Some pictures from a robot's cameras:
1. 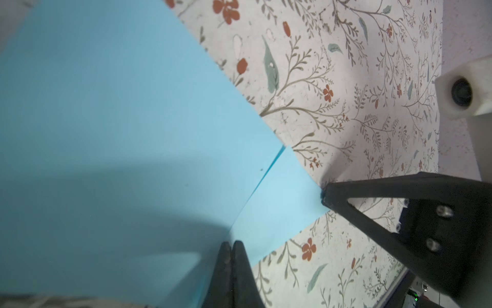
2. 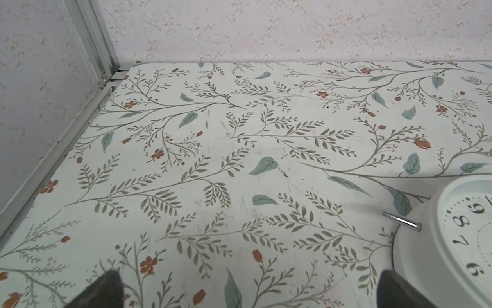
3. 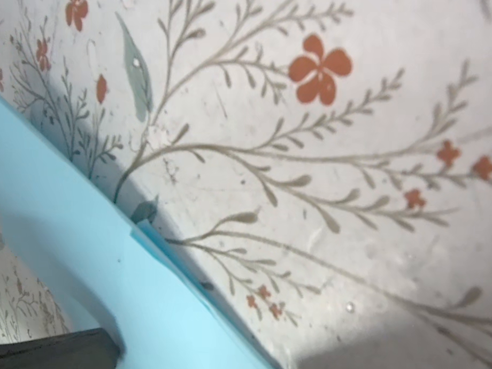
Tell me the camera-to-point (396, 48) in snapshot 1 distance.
22.9 cm
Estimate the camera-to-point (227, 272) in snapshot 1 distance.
7.1 cm
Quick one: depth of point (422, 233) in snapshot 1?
11.6 cm
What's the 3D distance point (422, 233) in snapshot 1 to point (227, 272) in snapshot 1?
13.8 cm
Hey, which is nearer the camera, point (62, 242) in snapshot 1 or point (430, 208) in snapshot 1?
Point (62, 242) in snapshot 1
